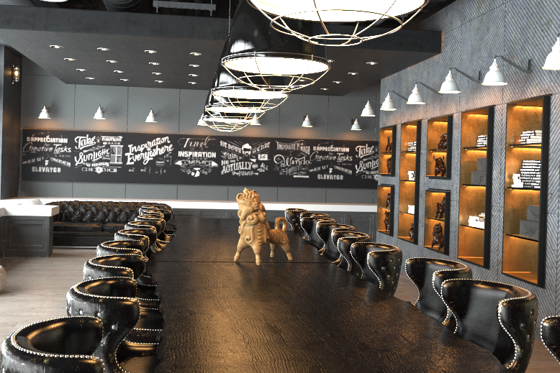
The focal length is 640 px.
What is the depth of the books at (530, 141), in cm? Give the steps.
Opposite edges: (518, 141), (541, 140)
Physical size ~ 23.3 cm
Size in pixels = sqrt((541 - 518)**2 + (141 - 140)**2) = 23 px
Depth = focal length * physical size / size in pixels = 640 * 23.3 / 23 = 648.3 cm
